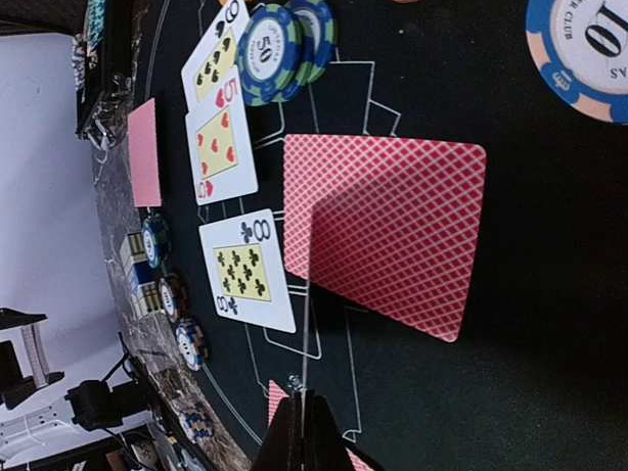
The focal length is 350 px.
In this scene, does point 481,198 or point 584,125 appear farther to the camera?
point 481,198

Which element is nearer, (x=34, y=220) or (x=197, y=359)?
(x=197, y=359)

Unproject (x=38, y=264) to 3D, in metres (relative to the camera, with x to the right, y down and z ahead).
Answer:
(-0.581, 0.062, 0.579)

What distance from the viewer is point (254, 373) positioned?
213 millimetres

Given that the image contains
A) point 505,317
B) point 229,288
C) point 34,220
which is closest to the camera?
point 505,317

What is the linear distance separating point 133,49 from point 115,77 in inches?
1.47

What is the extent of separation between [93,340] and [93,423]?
0.266 metres

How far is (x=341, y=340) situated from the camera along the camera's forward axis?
0.146m

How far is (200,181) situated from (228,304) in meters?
0.082

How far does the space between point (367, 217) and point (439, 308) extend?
0.133ft

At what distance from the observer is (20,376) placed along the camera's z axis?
0.291 m

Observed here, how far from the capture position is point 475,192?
9.2cm

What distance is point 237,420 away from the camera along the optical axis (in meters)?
0.255

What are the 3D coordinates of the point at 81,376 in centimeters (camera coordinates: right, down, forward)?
(-54.2, 33.3, 64.9)

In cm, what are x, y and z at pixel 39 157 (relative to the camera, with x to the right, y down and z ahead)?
(-57.2, -16.2, 56.2)

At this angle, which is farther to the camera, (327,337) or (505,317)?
(327,337)

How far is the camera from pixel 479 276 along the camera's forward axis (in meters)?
0.096

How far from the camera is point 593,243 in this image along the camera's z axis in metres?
0.069

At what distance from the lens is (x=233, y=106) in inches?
6.29

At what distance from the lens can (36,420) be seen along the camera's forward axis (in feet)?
1.325

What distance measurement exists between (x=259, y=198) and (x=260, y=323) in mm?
72

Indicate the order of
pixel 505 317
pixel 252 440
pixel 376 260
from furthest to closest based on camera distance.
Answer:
pixel 252 440 → pixel 376 260 → pixel 505 317

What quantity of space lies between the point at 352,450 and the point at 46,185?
750 mm
